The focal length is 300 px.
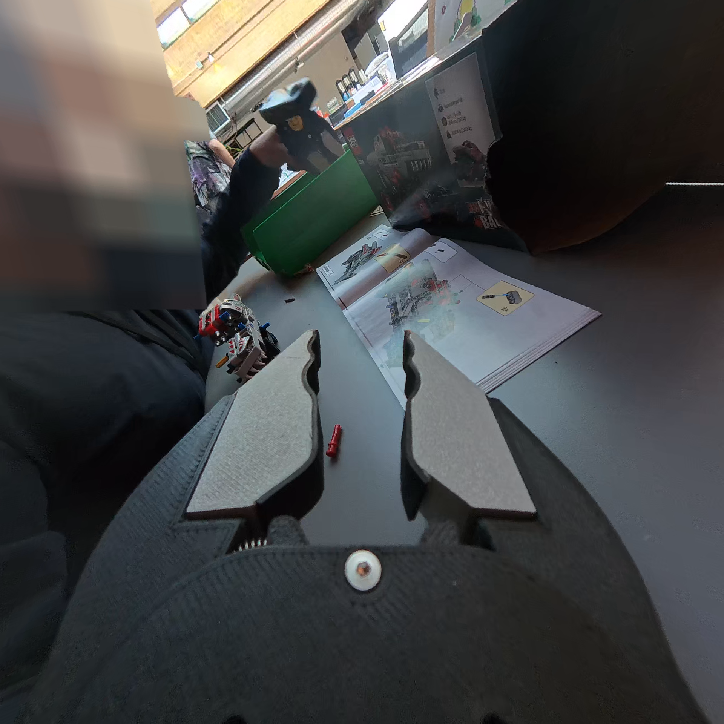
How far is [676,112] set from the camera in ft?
0.578

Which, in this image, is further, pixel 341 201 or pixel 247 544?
pixel 341 201

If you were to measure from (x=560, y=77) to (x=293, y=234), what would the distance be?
433 mm

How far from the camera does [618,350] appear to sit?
0.517 ft

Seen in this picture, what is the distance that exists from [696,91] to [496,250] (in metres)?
0.133

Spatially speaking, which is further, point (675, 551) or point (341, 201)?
point (341, 201)

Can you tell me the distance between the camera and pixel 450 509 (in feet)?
0.215

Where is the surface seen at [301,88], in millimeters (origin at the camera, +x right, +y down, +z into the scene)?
(-88, -400, 444)

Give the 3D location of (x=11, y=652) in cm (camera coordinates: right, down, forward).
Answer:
(-21.3, 17.7, 18.5)

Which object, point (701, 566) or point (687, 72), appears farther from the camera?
point (687, 72)

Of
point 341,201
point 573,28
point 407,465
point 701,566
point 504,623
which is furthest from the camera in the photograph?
point 341,201

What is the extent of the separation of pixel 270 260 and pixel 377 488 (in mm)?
465

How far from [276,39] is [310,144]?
6404 mm

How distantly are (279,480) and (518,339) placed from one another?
18.0 centimetres

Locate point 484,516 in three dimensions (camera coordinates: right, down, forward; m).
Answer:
(0.025, 0.032, 0.062)

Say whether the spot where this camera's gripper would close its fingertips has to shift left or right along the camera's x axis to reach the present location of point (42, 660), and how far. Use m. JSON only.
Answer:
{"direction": "left", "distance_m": 0.205}

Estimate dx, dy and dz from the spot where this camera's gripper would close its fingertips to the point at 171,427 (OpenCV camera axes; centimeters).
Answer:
(-23.0, 9.3, 21.4)

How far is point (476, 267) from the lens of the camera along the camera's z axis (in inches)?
10.54

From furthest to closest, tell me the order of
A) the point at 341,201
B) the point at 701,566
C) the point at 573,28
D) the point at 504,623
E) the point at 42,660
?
the point at 341,201 → the point at 42,660 → the point at 573,28 → the point at 701,566 → the point at 504,623

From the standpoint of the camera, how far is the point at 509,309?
0.715 ft

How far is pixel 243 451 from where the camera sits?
7.5 centimetres

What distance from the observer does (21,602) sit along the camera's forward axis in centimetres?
19.7

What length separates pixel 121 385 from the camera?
0.325m

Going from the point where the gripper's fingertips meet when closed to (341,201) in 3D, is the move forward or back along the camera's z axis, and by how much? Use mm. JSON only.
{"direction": "forward", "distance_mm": 391}

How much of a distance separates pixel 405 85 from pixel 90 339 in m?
0.387

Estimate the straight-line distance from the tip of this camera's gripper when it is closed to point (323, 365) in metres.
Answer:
0.157

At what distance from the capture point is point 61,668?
0.043m
